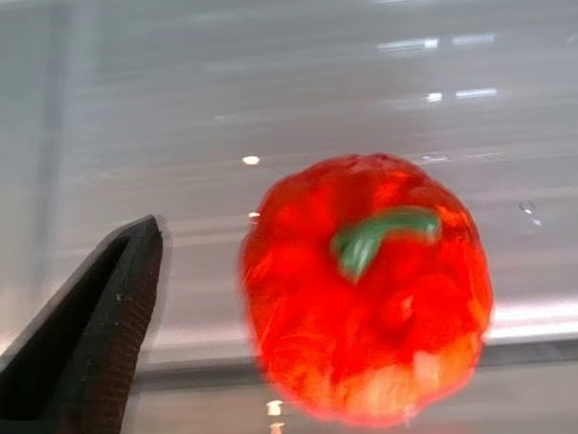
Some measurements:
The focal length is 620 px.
Work out how far the point at (325,307) is from the fruit located at (367,291). (in cm)
around 1.2 centimetres

Work out how far the point at (277,341) is from the point at (385,196). (in cm)
around 5.0 centimetres

Work out how far the point at (222,382) is from the point at (538,387). (in cm)
around 14.1 centimetres

Work out how far the point at (467,295) is from the point at (415,325). (in cm)
around 1.9 centimetres

Given the fruit located at (367,291) and the point at (222,382), return the one closer to the camera.
the fruit located at (367,291)

Out of the point at (538,387) and the point at (385,196), which one is the farther away?
the point at (538,387)

Could you estimate how far the point at (415,325) is from the camera (cm)?
around 15.9 centimetres

